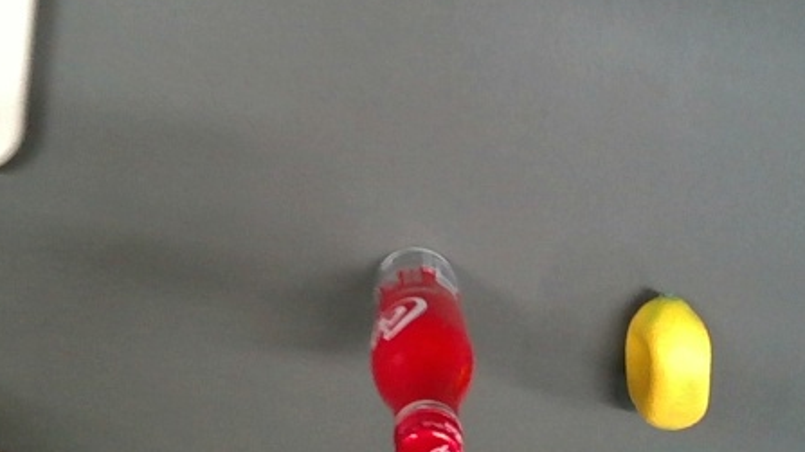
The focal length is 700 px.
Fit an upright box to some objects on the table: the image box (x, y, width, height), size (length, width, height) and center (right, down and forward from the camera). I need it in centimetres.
- yellow lemon: [625, 295, 86, 135], [7.6, 4.0, 5.0], [16.2, 8.0, 44.0] cm

